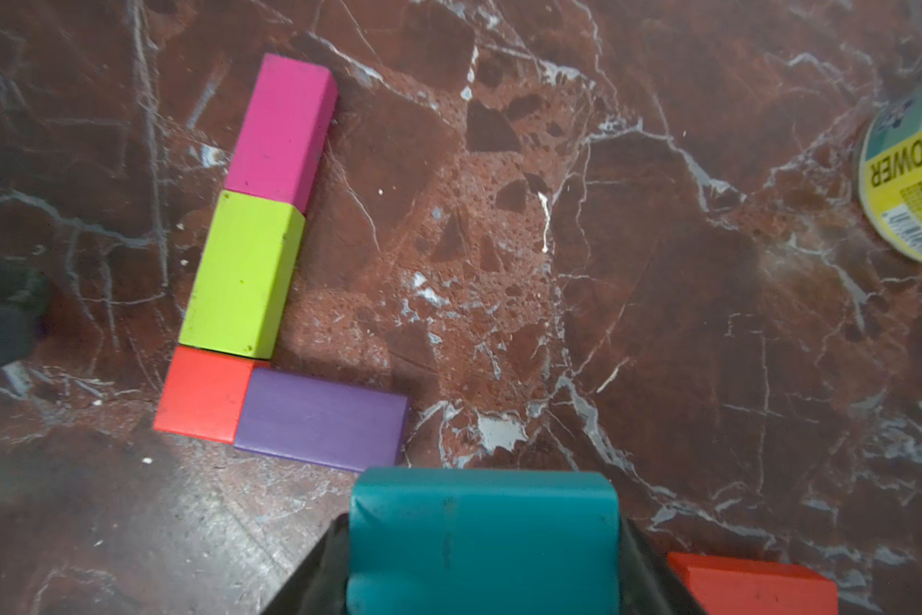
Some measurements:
[INFO] the red block @ (x=208, y=377) width across: 0.030 m
[INFO] true length of the magenta block @ (x=291, y=110): 0.059 m
[INFO] the lime green block @ (x=253, y=239) distance from the red block @ (x=208, y=377): 0.053 m
[INFO] the teal block @ (x=475, y=549) depth estimate: 0.084 m
[INFO] longest side of the purple block @ (x=306, y=420): 0.060 m
